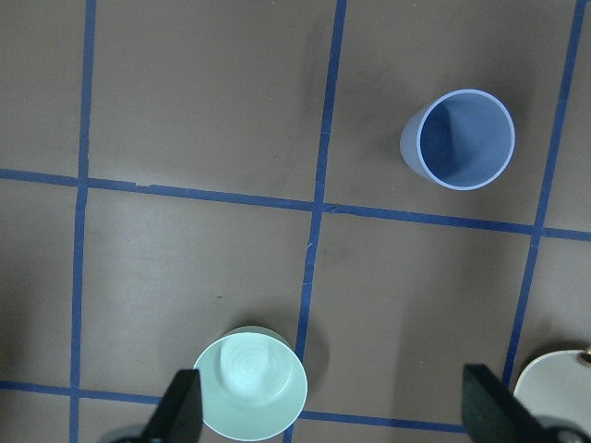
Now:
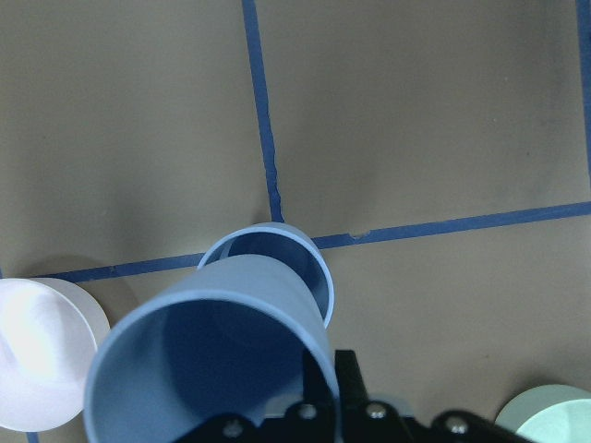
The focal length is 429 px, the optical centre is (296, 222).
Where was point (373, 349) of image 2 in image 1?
[137, 273]
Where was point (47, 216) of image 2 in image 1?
out of view
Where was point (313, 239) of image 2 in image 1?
[108, 180]
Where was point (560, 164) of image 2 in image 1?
[296, 170]
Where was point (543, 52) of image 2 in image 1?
[300, 86]
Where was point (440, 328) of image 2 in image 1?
[189, 268]
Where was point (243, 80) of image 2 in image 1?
[77, 47]
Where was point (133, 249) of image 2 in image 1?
out of view
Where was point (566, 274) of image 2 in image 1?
[286, 250]
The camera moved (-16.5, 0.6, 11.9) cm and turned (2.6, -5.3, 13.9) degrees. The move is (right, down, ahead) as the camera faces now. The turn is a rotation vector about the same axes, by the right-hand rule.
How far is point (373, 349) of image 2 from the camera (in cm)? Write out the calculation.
In image 1: (137, 273)
Lens distortion: small
Corrected for the turn = (137, 273) rotated by (-2.6, 5.3, -13.9) degrees = (198, 322)
Disparity in x = 198 - 373 = -175 px
Pixels from centre = 198 - 296 = -98 px
Depth = (focal length * move right - pixels from centre * move ahead) / disparity = (429 * (-16.5) - (-98) * 11.9) / (-175) = (-7078.5 - (-1166.2)) / (-175) = -5912.3 / (-175) = 33.8 cm
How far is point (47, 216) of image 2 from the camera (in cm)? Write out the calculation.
In image 1: out of view, so can't triangulate
Depth ≈ 33.9 cm
